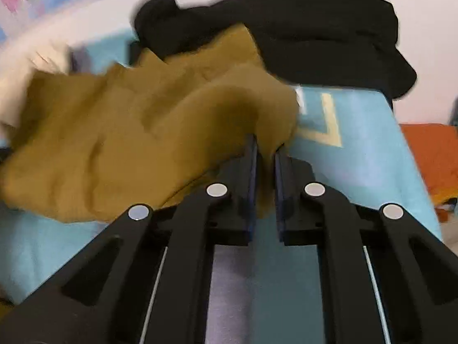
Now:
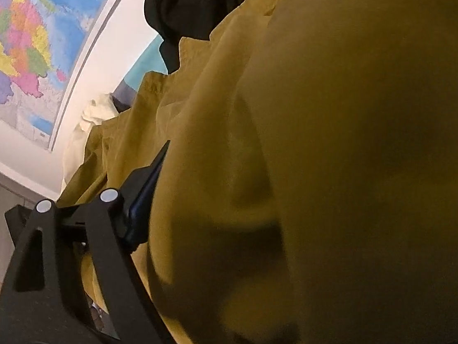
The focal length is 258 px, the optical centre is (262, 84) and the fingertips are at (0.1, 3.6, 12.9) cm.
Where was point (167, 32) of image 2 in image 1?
[142, 41]
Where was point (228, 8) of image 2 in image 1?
[187, 53]
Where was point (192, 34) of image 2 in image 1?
[157, 51]
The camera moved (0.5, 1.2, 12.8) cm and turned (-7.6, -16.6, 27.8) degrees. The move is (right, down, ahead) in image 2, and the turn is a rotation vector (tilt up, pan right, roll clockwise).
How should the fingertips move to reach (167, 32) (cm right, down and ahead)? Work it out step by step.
Match in image 1: (142, 41)
Lens distortion: too large to triangulate
Depth by eye ≈ 27.0 cm
Right of the camera ≈ -10.6 cm
Down from the camera ≈ -5.7 cm
From the fingertips = (right, down, depth) - fingertips = (-10.6, -5.7, 27.0) - (0.1, 3.6, 12.9) = (-10.7, -9.3, 14.1) cm
Between the fingers? no
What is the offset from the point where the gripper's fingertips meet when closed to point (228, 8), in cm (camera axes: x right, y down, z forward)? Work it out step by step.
Match in image 1: (187, 53)
Lens distortion: too large to triangulate
Depth by eye ≈ 22.2 cm
Right of the camera ≈ -3.0 cm
Down from the camera ≈ -6.8 cm
From the fingertips = (right, down, depth) - fingertips = (-3.0, -6.8, 22.2) - (0.1, 3.6, 12.9) = (-3.1, -10.4, 9.3) cm
Between the fingers? no
